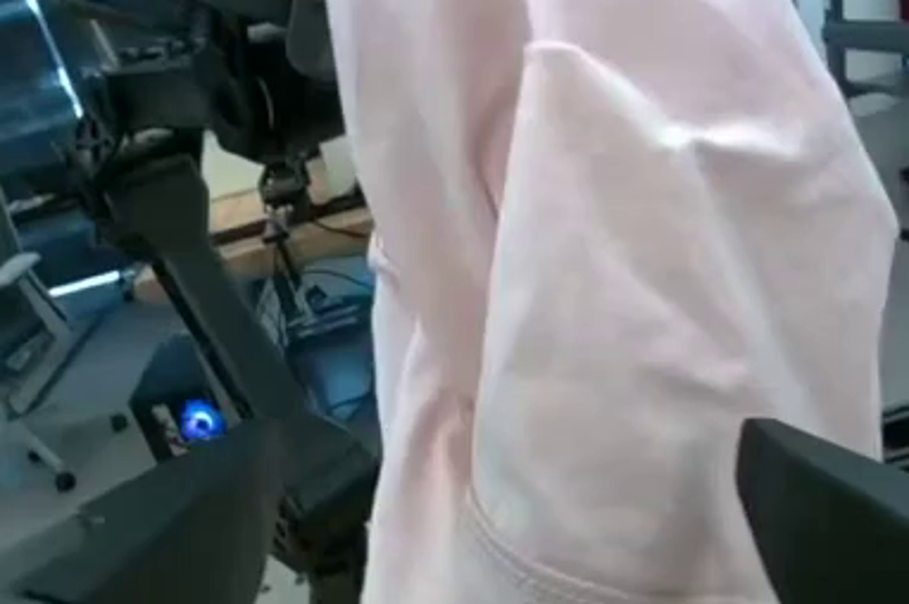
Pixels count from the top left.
State the distance between the gripper fingertips and the hanging pale pink cloth at (603,293). No need to be exact.

about 3 cm

